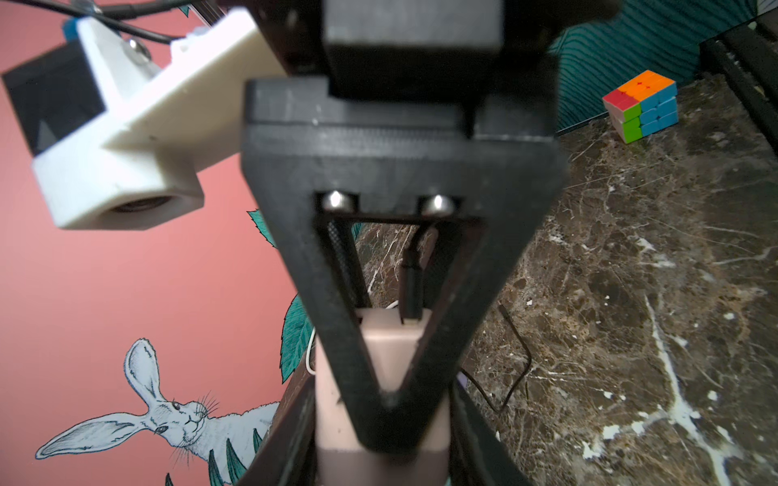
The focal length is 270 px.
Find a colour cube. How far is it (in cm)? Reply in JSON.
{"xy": [641, 105], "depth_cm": 35.8}
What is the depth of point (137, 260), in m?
0.488
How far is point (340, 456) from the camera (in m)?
0.077
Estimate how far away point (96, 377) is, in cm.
42.6
